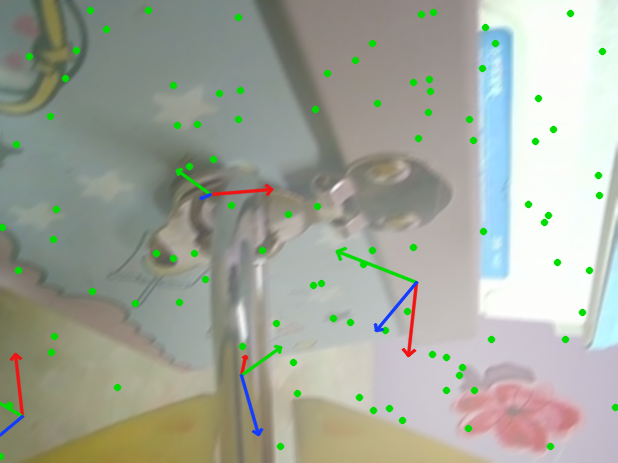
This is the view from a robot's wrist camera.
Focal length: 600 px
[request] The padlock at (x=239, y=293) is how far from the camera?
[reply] ~69 millimetres
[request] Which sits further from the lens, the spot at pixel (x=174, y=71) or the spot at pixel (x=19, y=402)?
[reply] The spot at pixel (x=19, y=402)
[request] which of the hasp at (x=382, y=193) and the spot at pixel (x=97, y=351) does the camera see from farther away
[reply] The spot at pixel (x=97, y=351)
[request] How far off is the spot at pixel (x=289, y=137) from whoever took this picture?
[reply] ~68 millimetres
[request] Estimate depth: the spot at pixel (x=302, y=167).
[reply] ~73 millimetres
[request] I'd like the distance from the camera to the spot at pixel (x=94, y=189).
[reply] ~75 millimetres
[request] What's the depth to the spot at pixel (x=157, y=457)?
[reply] ~70 millimetres
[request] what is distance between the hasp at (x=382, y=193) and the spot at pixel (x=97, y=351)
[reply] ~109 millimetres
